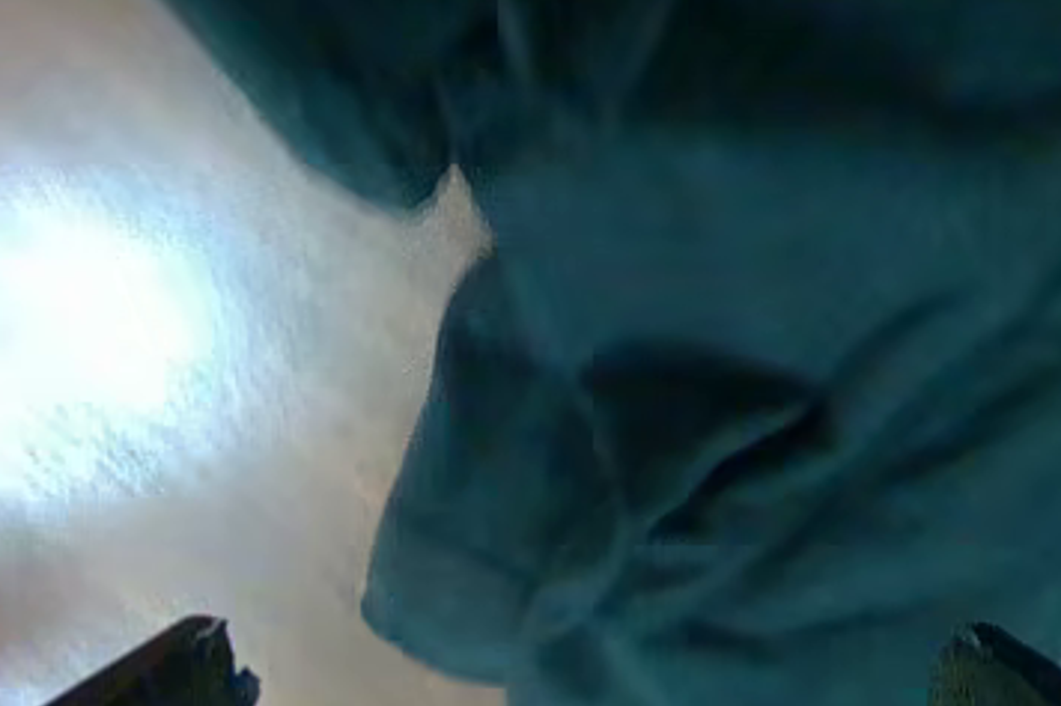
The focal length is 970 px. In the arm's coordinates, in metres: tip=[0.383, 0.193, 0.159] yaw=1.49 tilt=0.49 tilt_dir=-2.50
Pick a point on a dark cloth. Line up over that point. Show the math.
Dark cloth: at (782, 25)
Spot straight below the gripper: (796, 414)
Offset right in the image ~ -0.006 m
Offset up in the image ~ 0.098 m
Image right, in the arm's axes = (cos(yaw), sin(yaw)) = (cos(1.49), sin(1.49)) = (0.081, 0.997)
Image up, in the arm's axes = (-sin(yaw), cos(yaw)) = (-0.997, 0.081)
Move = offset right * image right + offset up * image up = -0.006 * (0.081, 0.997) + 0.098 * (-0.997, 0.081) = (-0.098, 0.002) m
Goal = tip + move = (0.383, 0.193) + (-0.098, 0.002) = (0.285, 0.195) m
Length of the move = sqrt((-0.098)**2 + 0.002**2) = 0.098 m
Lined up to begin with (within 0.02 m)? 0.098 >= 0.02, so no
